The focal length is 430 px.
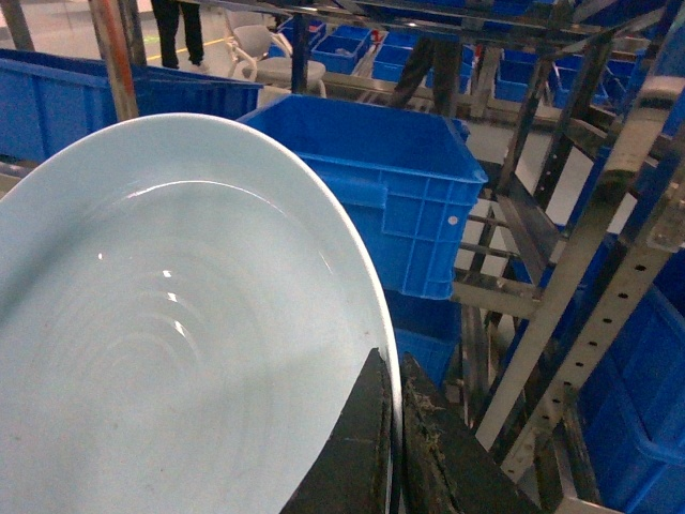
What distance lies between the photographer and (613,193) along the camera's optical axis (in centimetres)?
51.2

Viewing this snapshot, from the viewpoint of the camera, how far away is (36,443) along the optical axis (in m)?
0.132

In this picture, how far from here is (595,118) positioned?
1.057 meters

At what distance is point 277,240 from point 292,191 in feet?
0.060

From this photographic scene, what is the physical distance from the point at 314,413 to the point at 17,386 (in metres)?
0.102

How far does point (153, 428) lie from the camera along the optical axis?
0.417 feet

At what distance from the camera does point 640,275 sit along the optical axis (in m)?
0.557

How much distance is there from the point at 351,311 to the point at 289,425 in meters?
0.035

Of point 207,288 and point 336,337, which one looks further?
point 207,288

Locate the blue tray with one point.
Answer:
(423, 317)

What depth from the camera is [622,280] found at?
58.9 centimetres

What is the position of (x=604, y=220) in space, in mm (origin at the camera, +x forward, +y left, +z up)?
(536, -321, 57)

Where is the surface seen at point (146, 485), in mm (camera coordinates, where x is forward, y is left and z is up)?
(119, 56, -61)

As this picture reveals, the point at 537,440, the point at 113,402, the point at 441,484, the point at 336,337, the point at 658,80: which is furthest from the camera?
the point at 537,440

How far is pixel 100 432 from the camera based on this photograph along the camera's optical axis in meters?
0.131

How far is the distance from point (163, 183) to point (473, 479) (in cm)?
12.8

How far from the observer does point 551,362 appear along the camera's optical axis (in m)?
0.693

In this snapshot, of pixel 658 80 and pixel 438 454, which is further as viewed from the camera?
pixel 658 80
